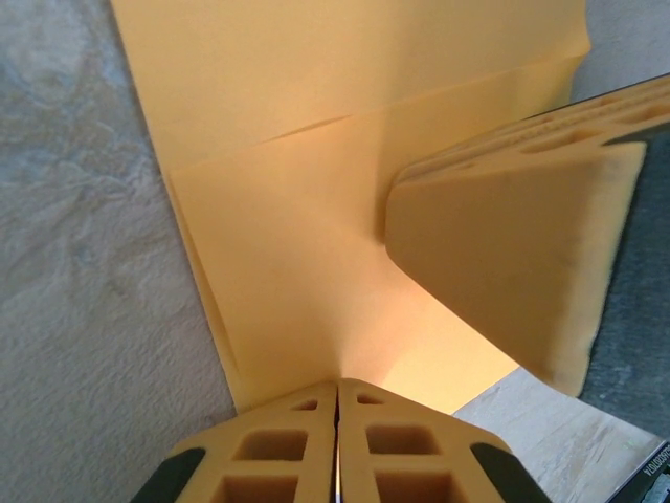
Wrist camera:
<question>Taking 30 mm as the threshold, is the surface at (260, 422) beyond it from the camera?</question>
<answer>Yes</answer>
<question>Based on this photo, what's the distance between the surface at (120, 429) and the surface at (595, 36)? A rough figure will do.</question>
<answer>Approx. 133 mm</answer>
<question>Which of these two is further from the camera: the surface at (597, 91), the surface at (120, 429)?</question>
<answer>The surface at (597, 91)</answer>
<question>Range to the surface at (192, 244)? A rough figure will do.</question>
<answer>Approx. 63 mm</answer>
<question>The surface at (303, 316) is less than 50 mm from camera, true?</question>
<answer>No</answer>
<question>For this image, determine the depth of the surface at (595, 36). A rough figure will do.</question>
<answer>Approx. 99 mm</answer>
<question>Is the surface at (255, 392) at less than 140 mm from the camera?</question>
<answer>Yes</answer>
